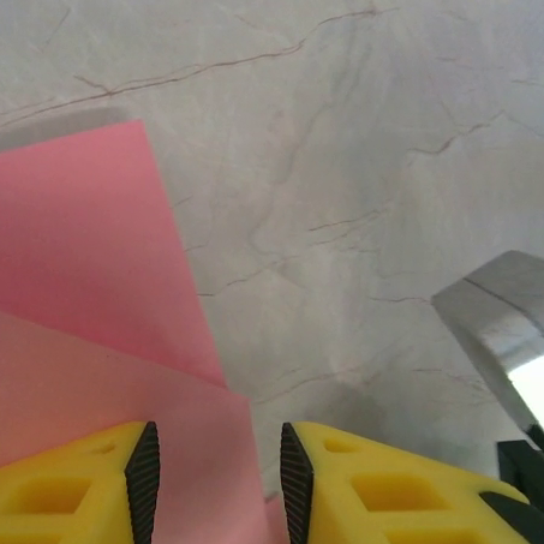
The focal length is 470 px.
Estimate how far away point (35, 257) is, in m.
0.09
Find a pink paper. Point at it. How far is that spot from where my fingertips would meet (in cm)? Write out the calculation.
Where the fingertips would meet: pixel (219, 446), depth ≈ 9.3 cm
Pink paper: pixel (52, 233), depth ≈ 9.3 cm
Forward = object depth - fingertip depth = 9.3 - 9.3 = 0.0 cm
Right of the fingertips ≈ -3.3 cm
Down from the fingertips ≈ -4.2 cm
Distance = √(forward² + right² + down²) = √(0.0² + (-3.3)² + (-4.2)²) = 5.3 cm
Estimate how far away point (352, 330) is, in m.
0.14
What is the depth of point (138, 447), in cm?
7.7
